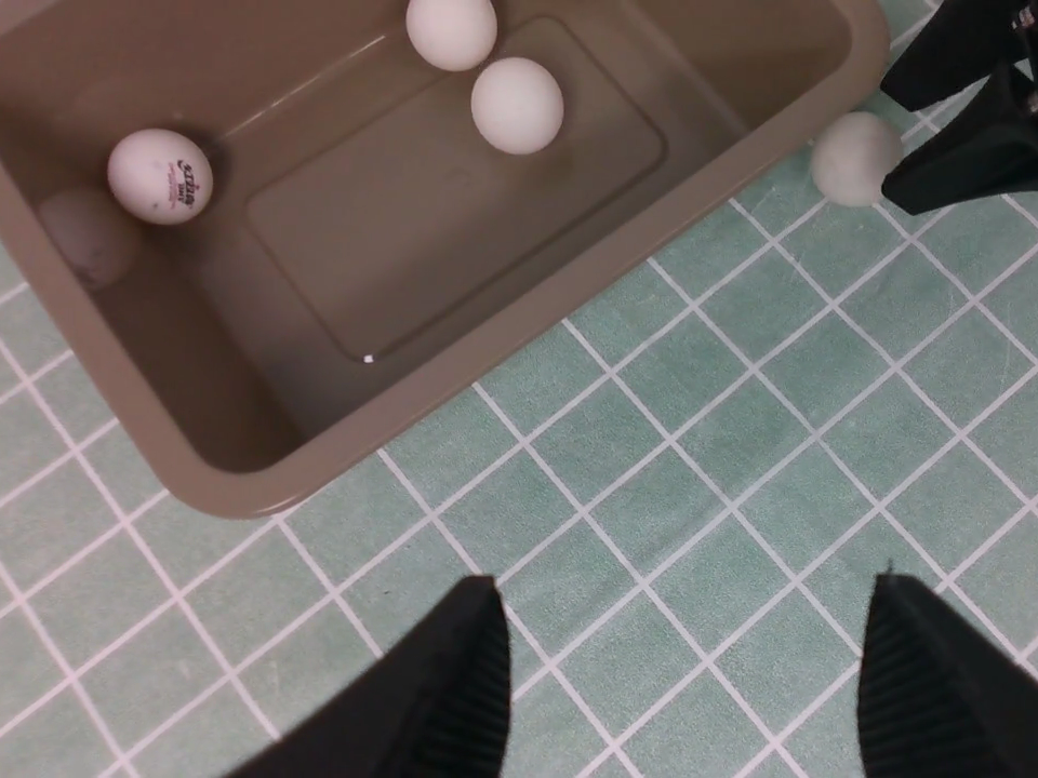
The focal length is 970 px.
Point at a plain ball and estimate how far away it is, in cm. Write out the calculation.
Position in the image: (515, 101)
Edge pixels: (517, 57), (517, 153)
Size in pixels = 153 - 57 = 96 px
True size ≈ 4.1 cm
Distance = focal length * true size / size in pixels = 970 * 4.1 / 96 = 41.4 cm
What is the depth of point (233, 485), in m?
0.311
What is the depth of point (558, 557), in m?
0.392
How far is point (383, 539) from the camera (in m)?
0.395
